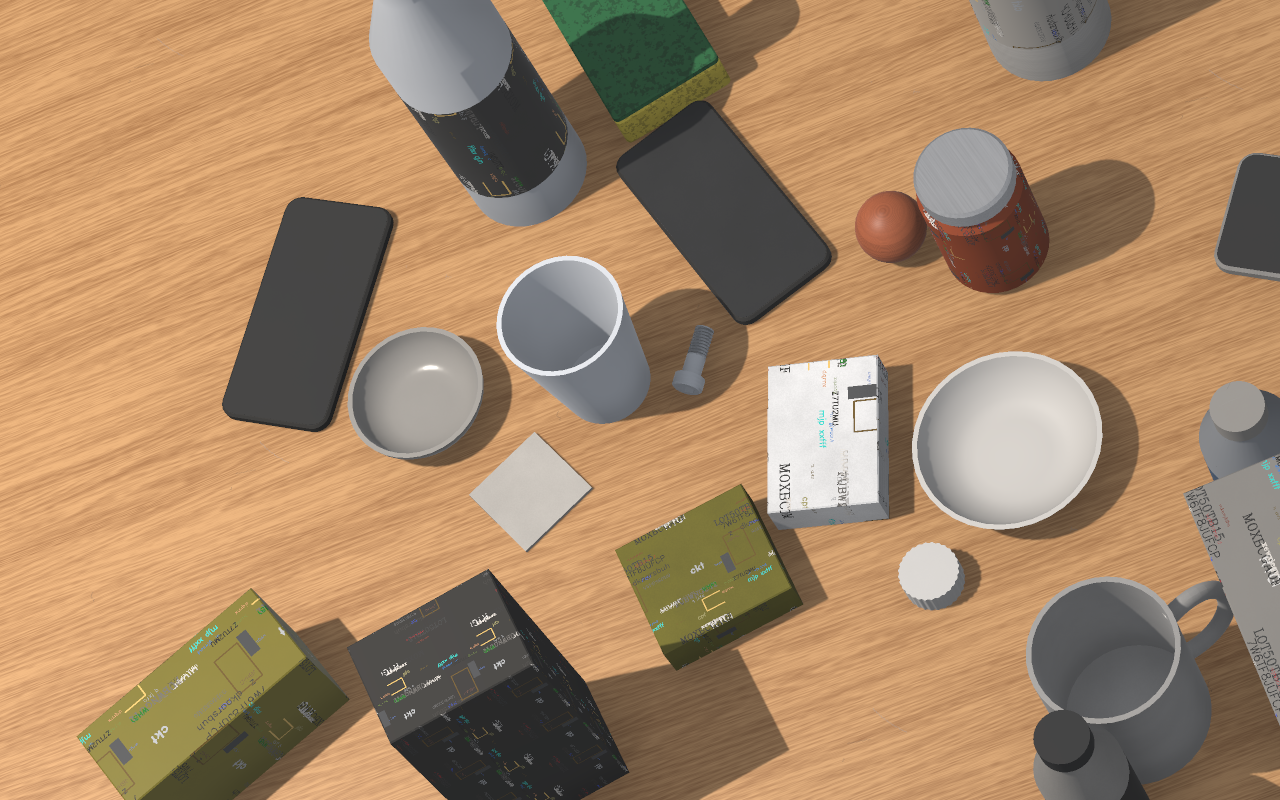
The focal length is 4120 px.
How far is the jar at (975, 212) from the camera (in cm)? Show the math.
True size ~ 6.2 cm
Endpoints: (932, 234), (1028, 186)
Apparent size = sqrt((1028 - 932)**2 + (234 - 186)**2) = 107 px
Distance = focal length * true size / apparent size = 4120 * 6.2 / 107 = 238.7 cm
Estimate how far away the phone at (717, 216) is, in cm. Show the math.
True size ~ 7.1 cm
Endpoints: (678, 248), (769, 175)
Apparent size = sqrt((769 - 678)**2 + (248 - 175)**2) = 117 px
Distance = focal length * true size / apparent size = 4120 * 7.1 / 117 = 250.0 cm
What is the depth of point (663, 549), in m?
2.393
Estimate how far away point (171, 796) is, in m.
2.392
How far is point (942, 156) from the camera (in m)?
2.359
